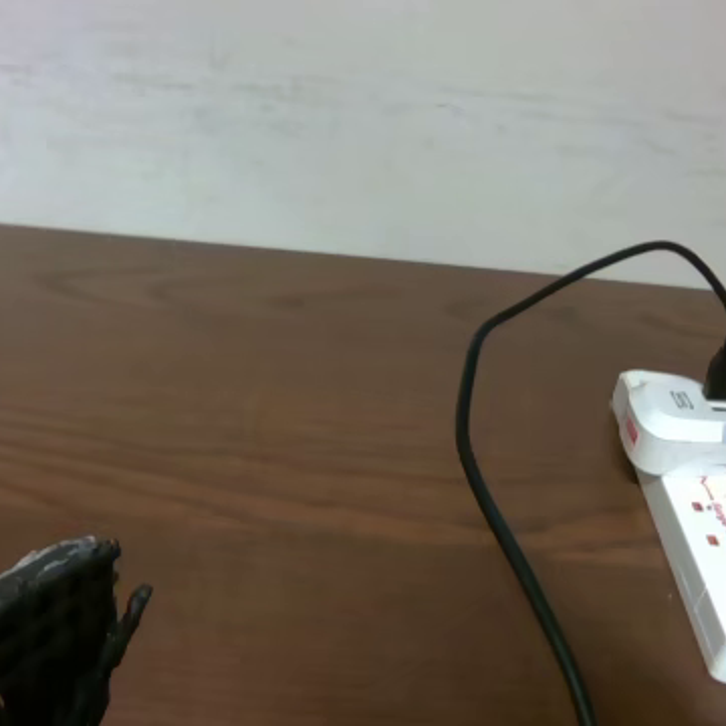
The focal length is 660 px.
- TCP lateral offset to the white adapter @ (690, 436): 13.1 cm to the right.
- end effector approach distance the white adapter: 21.3 cm.
